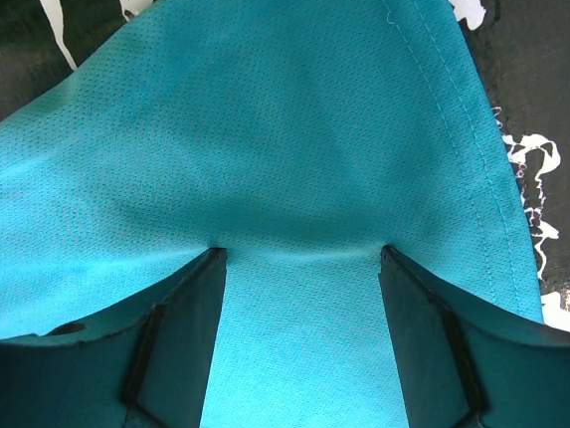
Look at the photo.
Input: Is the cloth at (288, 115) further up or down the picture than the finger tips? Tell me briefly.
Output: The cloth at (288, 115) is further up in the picture.
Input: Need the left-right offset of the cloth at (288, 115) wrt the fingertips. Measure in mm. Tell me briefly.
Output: It's 3 millimeters to the left.
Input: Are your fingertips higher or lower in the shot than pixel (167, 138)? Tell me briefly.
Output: In the shot, the fingertips appear lower than pixel (167, 138).
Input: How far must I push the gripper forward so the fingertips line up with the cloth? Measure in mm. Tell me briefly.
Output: 21 millimeters forward.
